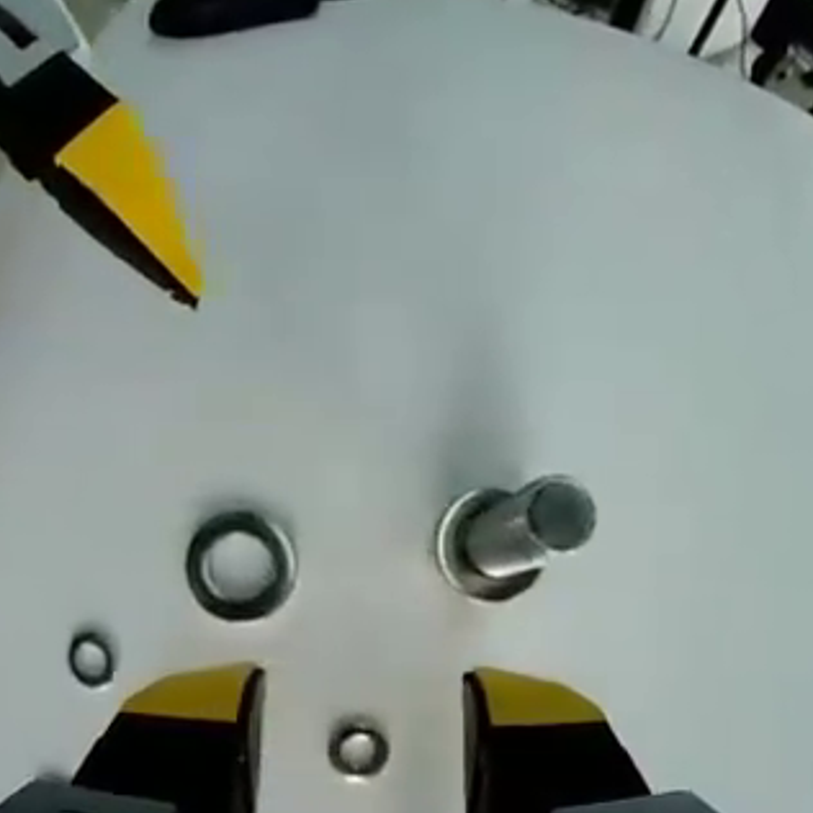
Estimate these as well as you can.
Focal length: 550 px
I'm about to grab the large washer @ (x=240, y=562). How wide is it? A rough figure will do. 0.03m.
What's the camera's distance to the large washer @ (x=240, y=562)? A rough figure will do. 0.17m.
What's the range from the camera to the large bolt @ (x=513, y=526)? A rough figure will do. 0.12m.
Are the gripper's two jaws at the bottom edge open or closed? The two jaws are open, with a gap between them.
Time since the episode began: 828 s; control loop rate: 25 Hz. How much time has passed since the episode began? 828 s
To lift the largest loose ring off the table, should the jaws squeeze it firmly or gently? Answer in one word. Gently
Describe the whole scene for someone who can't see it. Several metal parts sit on a pale, smooth surface: a few rings of different sizes and a cylindrical post with a wider round base. Two yellow and black jaws reach in from the bottom edge, and another yellow and black pointed tip comes in from the upper left. Some dark clutter is visible past the edge of the surface at the upper right.
